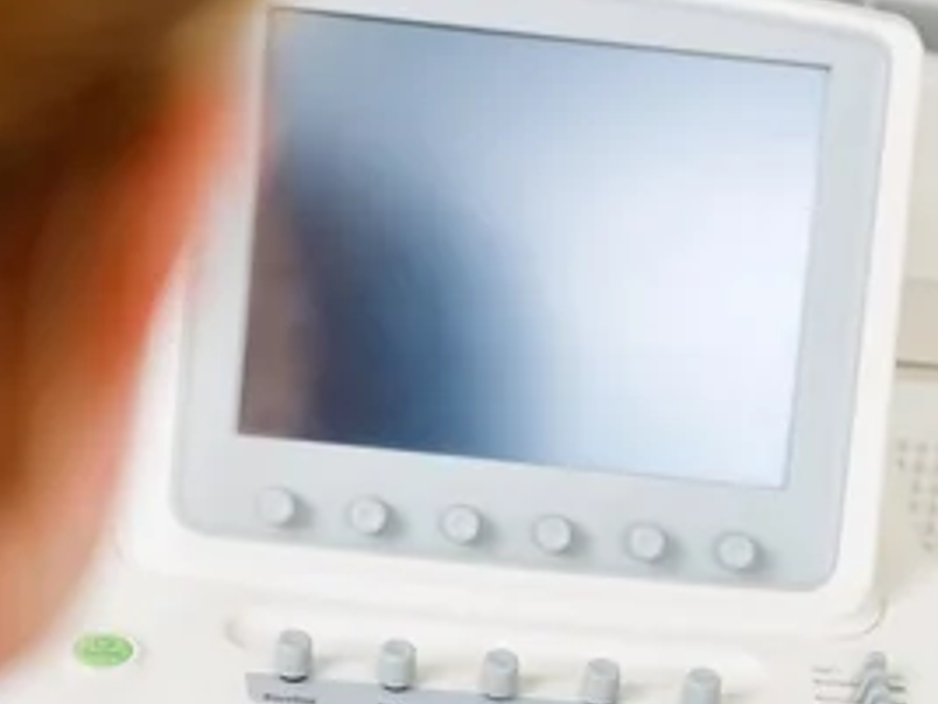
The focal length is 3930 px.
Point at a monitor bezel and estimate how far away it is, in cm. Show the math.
Location: (516, 492)
Opposite edges: (180, 422), (901, 225)
Span in the image = √((901 - 180)² + (422 - 225)²) = 747 px
Actual span ≈ 33.1 cm
Distance = focal length · actual span / span in the image = 3930 · 33.1 / 747 = 174.1 cm
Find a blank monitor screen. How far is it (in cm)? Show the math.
Location: (530, 250)
Opposite edges: (257, 222), (803, 285)
Span in the image = √((803 - 257)² + (285 - 222)²) = 550 px
Actual span ≈ 24.1 cm
Distance = focal length · actual span / span in the image = 3930 · 24.1 / 550 = 172.2 cm
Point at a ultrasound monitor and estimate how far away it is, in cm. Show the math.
Location: (551, 274)
Opposite edges: (194, 295), (887, 260)
Span in the image = √((887 - 194)² + (295 - 260)²) = 694 px
Actual span ≈ 30.5 cm
Distance = focal length · actual span / span in the image = 3930 · 30.5 / 694 = 172.7 cm
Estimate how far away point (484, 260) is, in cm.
171.4
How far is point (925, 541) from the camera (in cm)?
190.1
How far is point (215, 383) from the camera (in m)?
1.742
